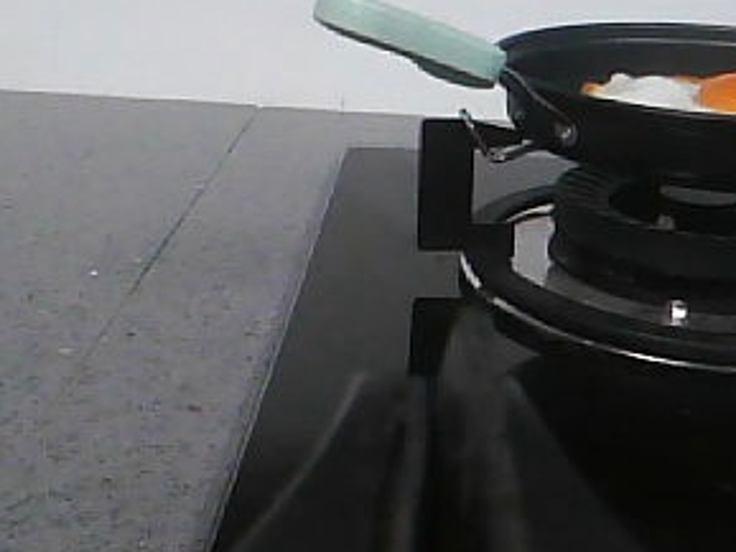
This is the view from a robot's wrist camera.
Q: Which is further off, the fried egg at [716, 92] or pixel [136, 235]?
A: Pixel [136, 235].
Q: Which is closest to the camera between pixel [655, 138] and pixel [413, 164]?
A: Pixel [655, 138].
Q: Let me know the depth of pixel [421, 415]. (in centimeters)
A: 11.4cm.
Q: Tell me the distance from the viewpoint to pixel [118, 230]. (in centimeters)
A: 52.6cm.
Q: Please report the distance between the lens and pixel [653, 59]. (in centimeters)
A: 51.5cm.
Q: How much distance lies between pixel [31, 510] and the fried egg at [716, 92], point to point? (in centimeters)
A: 27.5cm.
Q: For the log: distance between pixel [421, 415] and pixel [653, 59]? (in centimeters)
A: 42.9cm.
